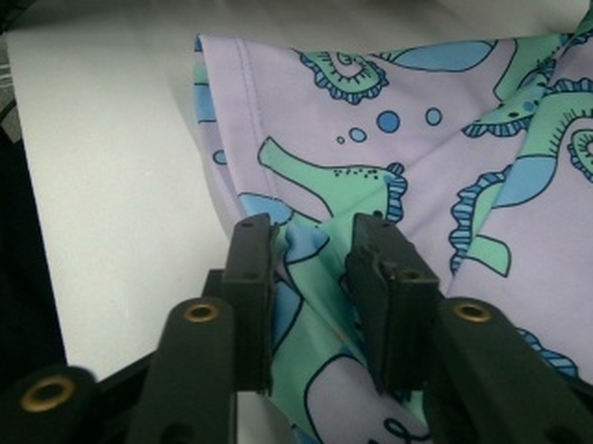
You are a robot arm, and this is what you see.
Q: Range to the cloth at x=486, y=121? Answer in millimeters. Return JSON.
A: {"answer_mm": 141}
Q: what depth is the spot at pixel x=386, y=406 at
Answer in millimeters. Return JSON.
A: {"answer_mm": 79}
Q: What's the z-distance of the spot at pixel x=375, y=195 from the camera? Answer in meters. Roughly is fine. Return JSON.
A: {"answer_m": 0.13}
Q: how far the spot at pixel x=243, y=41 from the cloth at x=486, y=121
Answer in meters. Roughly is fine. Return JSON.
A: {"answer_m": 0.09}
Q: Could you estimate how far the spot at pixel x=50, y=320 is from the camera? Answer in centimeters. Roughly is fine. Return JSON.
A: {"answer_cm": 19}
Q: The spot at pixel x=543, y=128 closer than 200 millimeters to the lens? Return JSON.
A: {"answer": true}
